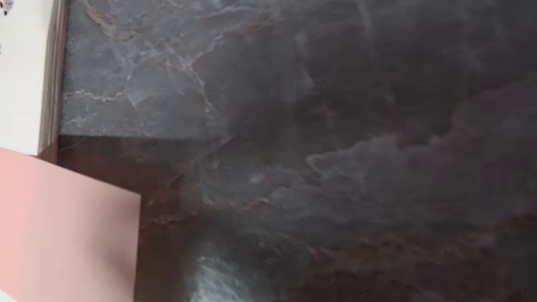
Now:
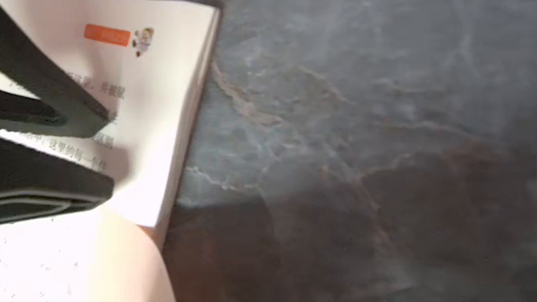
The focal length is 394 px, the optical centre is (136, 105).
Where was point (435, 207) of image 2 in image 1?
[240, 72]
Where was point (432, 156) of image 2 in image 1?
[234, 33]
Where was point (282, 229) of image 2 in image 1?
[145, 122]
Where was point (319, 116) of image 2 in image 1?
[160, 23]
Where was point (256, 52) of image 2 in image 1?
out of view
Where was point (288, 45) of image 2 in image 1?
out of view
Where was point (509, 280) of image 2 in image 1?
[290, 114]
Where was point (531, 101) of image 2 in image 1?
out of view
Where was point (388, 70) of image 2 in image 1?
out of view
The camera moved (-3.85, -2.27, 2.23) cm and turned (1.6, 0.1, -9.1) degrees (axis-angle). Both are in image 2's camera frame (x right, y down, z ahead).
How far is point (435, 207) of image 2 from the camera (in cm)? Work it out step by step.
Same point in image 1: (240, 72)
Lens distortion: small, but non-square pixels can throw off triangulation
Estimated depth ≈ 9.0 cm
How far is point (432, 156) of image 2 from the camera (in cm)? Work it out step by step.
Same point in image 1: (234, 33)
Lens distortion: small
With the camera's turn undone = (234, 33) rotated by (-1.6, -0.1, 9.1) degrees = (242, 61)
Parallax in x = 242 - 432 = -190 px
Pixels from centre = 242 - 136 = 106 px
Depth = (focal length · move right - pixels from centre · move ahead) / parallax = (394 · (-3.85) - 106 · 2.23) / (-190) = (-1516.9 - 236.38) / (-190) = -1753.28 / (-190) = 9.2 cm
